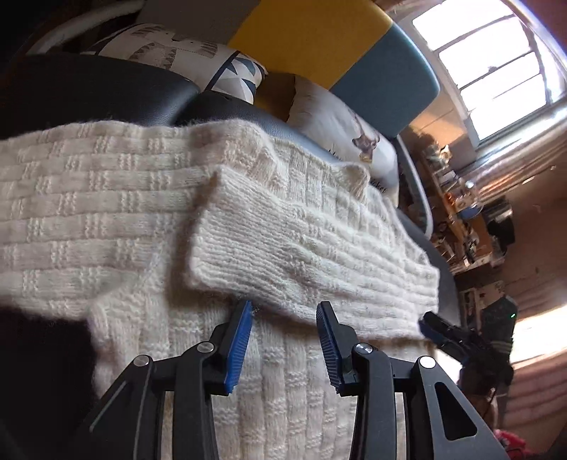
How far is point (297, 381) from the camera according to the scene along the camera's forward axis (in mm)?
128

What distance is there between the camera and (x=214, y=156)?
0.141m

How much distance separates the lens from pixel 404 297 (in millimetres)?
253

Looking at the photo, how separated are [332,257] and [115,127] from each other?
20.1cm

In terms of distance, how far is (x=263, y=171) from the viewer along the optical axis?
172 millimetres

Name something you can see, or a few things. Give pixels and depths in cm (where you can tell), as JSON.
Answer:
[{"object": "triangle-pattern pillow", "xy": [234, 74], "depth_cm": 38.1}, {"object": "cream knitted sweater", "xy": [117, 198], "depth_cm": 9.9}, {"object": "window", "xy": [496, 71]}]

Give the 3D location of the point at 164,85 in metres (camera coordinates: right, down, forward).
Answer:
(-0.132, -0.181, 0.163)

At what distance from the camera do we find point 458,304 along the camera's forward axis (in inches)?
22.81

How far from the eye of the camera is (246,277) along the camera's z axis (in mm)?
123

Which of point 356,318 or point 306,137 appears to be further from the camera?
point 306,137

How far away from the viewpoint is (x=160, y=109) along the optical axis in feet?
0.506

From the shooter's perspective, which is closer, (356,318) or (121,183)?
(121,183)

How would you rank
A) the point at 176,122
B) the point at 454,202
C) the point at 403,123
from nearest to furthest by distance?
1. the point at 176,122
2. the point at 403,123
3. the point at 454,202

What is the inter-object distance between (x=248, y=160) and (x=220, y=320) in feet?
0.397

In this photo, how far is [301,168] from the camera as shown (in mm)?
210

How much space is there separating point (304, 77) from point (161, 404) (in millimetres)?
811

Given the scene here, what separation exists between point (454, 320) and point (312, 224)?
651 millimetres

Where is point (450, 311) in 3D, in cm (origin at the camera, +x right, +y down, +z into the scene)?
(49.1, 18.8, 47.9)
